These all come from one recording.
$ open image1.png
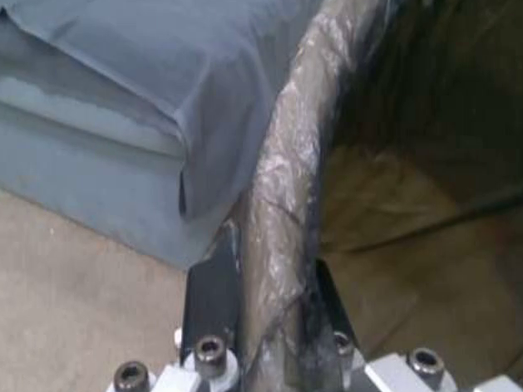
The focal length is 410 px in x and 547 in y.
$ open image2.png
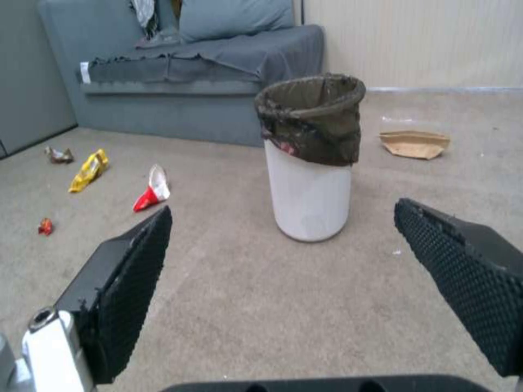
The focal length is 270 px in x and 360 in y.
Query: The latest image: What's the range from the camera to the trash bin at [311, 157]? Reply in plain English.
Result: I'd estimate 21.0 inches.
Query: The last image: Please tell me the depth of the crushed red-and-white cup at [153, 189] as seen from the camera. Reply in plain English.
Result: Somewhere near 32.3 inches.
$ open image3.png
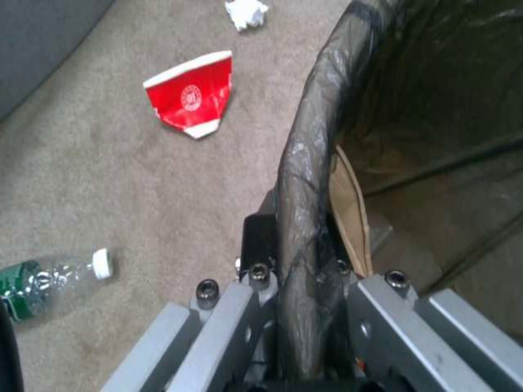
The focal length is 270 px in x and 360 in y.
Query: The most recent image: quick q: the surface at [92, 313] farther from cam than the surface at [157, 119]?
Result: no
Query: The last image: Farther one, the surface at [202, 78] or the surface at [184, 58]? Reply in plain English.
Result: the surface at [184, 58]
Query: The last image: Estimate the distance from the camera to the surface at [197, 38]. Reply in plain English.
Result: It's roughly 24.1 inches from the lens.
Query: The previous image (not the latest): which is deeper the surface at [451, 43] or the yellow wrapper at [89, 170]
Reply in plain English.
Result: The surface at [451, 43] is deeper.
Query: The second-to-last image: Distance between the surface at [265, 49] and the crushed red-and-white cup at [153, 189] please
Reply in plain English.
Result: Just about 21.1 inches.
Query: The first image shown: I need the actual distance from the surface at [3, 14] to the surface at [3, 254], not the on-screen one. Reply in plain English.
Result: I get 11.4 inches.
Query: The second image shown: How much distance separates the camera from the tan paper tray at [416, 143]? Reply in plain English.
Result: Close to 36.0 inches.
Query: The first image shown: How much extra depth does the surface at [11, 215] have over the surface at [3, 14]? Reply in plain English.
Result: Close to 7.1 inches.
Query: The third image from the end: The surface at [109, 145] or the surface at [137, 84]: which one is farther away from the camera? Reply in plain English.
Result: It's the surface at [109, 145].
